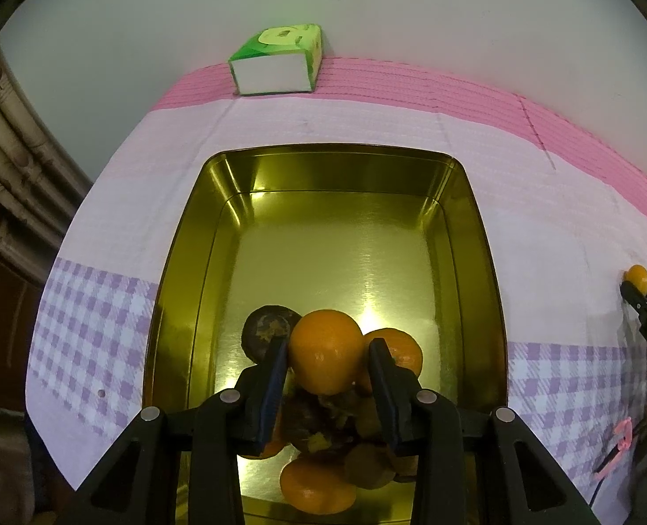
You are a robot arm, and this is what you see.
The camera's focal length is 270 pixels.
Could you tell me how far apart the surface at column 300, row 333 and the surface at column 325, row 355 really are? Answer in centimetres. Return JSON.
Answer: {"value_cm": 1.5}
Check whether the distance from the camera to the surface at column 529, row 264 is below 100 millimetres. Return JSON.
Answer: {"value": false}
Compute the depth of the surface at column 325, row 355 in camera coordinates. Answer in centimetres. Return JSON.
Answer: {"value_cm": 10.8}
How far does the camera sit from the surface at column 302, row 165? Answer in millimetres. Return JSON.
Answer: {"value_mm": 180}
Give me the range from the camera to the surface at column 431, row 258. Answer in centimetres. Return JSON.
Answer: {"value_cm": 17.8}
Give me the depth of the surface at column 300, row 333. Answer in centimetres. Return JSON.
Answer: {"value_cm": 11.5}
